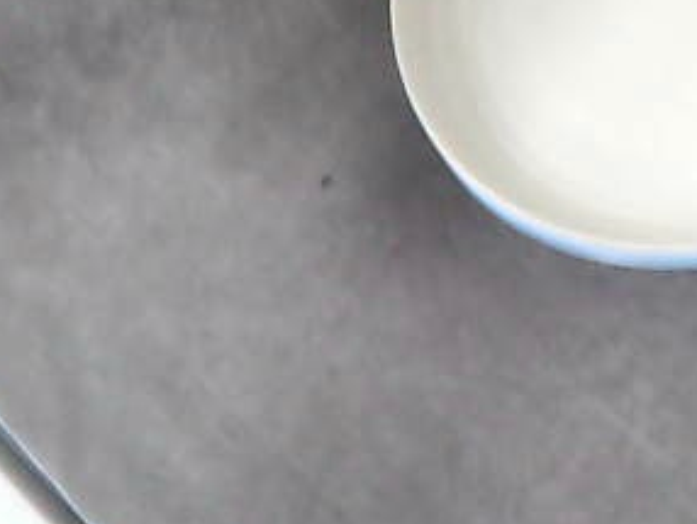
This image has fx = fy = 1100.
how much deeper in the frame is the tabletop at 96,96 than the spot at pixel 500,240 Answer: 0.105m.
How far away does the spot at pixel 198,79 sit from the point where this was shot? Answer: 0.452m.
Give me the range from the camera to the spot at pixel 539,396. Answer: 0.343m.
